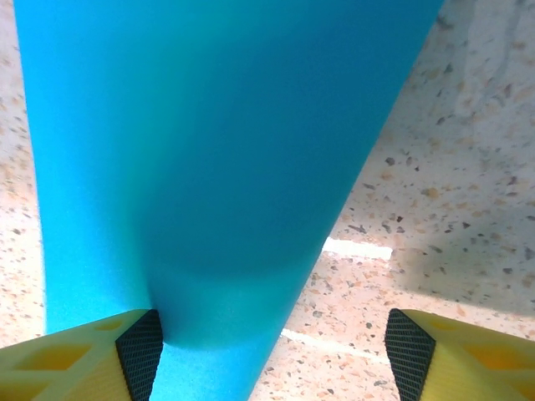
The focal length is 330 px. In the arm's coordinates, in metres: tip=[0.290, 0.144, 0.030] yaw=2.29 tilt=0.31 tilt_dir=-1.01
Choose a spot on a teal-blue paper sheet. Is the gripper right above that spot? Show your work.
Teal-blue paper sheet: pixel (205, 129)
Spot straight below the gripper: (285, 296)
Offset right in the image ≈ -0.017 m
Offset up in the image ≈ 0.055 m
Image right, in the arm's axes = (cos(yaw), sin(yaw)) = (cos(2.29), sin(2.29)) = (-0.659, 0.752)
Image up, in the arm's axes = (-sin(yaw), cos(yaw)) = (-0.752, -0.659)
Move = offset right * image right + offset up * image up = -0.017 * (-0.659, 0.752) + 0.055 * (-0.752, -0.659) = (-0.030, -0.049) m
Target = tip + move = (0.290, 0.144) + (-0.030, -0.049) = (0.260, 0.095) m
Distance to move = sqrt((-0.030)^2 + (-0.049)^2) = 0.057 m
Lined up (within 0.02 m)? 0.057 >= 0.02, so no
